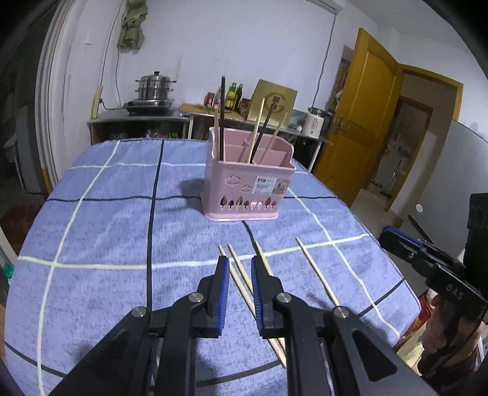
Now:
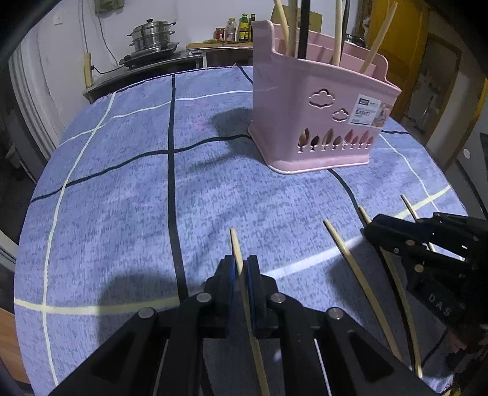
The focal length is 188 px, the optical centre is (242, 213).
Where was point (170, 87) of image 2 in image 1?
[159, 151]
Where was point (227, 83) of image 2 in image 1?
[198, 156]
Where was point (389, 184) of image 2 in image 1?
[286, 231]
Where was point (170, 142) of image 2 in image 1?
[154, 193]
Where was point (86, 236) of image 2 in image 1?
[99, 230]
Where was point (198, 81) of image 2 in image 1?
[179, 150]
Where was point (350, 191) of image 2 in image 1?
[251, 233]
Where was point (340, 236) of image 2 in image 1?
[236, 253]
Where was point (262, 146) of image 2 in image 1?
[204, 204]
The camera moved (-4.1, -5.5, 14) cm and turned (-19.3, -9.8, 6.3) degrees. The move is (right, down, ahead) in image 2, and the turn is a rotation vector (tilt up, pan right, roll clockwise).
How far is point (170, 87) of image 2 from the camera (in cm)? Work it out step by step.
Same point in image 1: (159, 151)
Lens distortion: too large to triangulate
Depth by eye ≈ 31.1 cm
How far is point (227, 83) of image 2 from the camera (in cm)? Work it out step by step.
Same point in image 1: (198, 156)
Lens distortion: too large to triangulate
Depth by eye ≈ 31.5 cm
